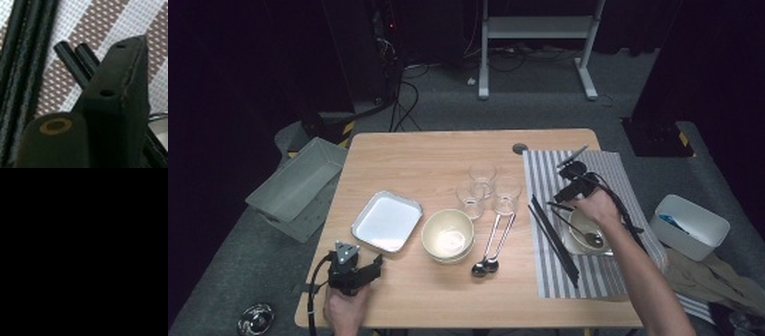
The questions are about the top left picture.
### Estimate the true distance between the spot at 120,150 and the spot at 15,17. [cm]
Close to 7.9cm.

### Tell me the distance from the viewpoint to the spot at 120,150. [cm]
Somewhere near 7.6cm.

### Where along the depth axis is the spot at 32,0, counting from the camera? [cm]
Estimated at 13.6cm.

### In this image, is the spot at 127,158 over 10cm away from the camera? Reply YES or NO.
NO.

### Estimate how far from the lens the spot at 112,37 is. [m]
About 0.134m.

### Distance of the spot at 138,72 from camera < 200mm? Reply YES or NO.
YES.

